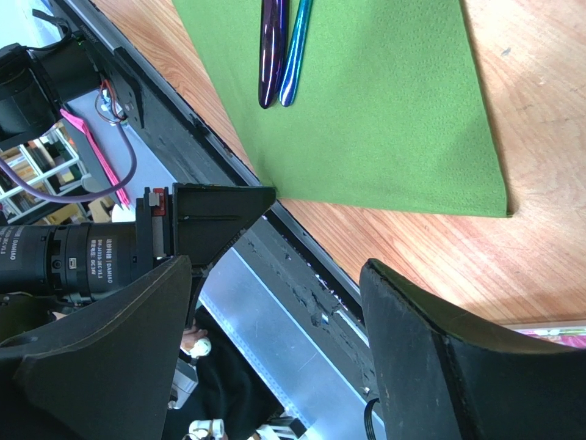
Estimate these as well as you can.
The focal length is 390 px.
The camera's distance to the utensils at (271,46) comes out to 21 centimeters.
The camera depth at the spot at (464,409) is 7 centimeters.
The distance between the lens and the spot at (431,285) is 23 centimeters.
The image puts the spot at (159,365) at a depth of 11 centimeters.
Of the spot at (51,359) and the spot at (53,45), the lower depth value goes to the spot at (51,359).
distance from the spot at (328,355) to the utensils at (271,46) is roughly 32 centimeters
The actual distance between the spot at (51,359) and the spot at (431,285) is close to 21 centimeters.
